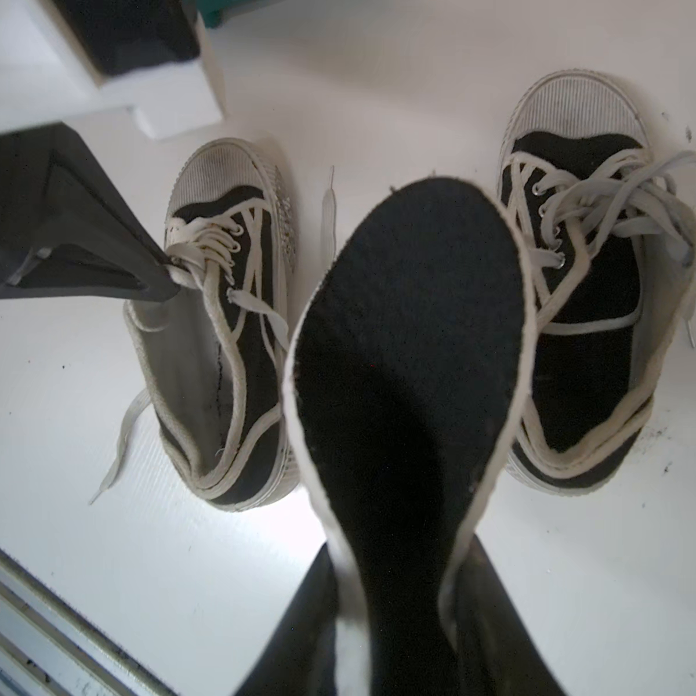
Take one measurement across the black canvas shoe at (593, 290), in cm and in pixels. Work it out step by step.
Real size: about 24.4 cm
Edge pixels: (565, 493), (621, 90)
Size in the image = sqrt((621 - 565)^2 + (493 - 90)^2) = 407 px
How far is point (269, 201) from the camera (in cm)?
27.8
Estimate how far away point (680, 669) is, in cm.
22.7
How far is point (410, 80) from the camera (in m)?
0.307
